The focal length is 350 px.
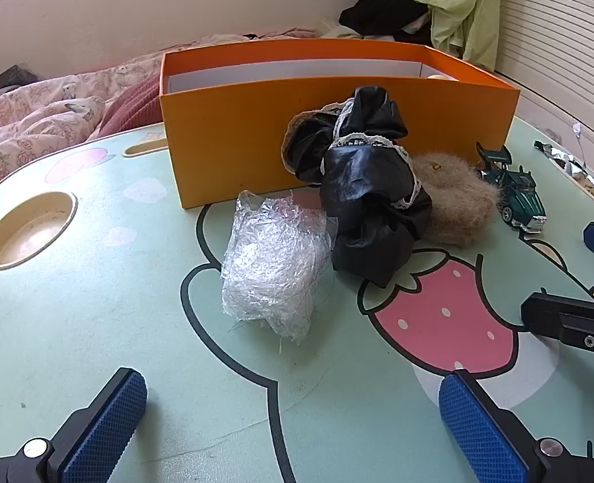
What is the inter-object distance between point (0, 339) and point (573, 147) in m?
1.111

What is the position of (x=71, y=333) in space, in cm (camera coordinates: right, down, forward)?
(-9.5, 3.7, 12.1)

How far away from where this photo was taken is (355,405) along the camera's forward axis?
0.341ft

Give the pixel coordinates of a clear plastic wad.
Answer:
[271,255]

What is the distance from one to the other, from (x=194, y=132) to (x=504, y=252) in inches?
6.62

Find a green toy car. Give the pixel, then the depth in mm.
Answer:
(514, 194), 172 mm

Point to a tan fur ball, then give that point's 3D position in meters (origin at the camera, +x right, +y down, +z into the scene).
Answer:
(458,202), at (0.076, -0.020, 0.151)

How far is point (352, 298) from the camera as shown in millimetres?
138

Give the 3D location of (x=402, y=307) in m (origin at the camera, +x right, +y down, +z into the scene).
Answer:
(0.043, 0.026, 0.135)

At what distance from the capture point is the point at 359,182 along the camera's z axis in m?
0.117

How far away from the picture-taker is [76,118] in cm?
49.3

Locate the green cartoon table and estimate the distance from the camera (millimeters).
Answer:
(122, 347), 117 millimeters

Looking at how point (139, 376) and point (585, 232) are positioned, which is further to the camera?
point (585, 232)

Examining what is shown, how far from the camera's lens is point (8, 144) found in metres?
0.381

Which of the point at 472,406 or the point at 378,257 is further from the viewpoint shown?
the point at 378,257

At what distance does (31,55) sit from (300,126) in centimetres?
140.3

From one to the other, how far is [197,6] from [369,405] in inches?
53.15

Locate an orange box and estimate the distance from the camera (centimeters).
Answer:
[236, 130], 16.2 centimeters

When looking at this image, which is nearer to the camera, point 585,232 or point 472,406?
point 472,406

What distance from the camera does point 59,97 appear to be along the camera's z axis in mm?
631

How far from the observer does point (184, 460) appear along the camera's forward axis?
88mm

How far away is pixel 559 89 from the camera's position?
691 mm
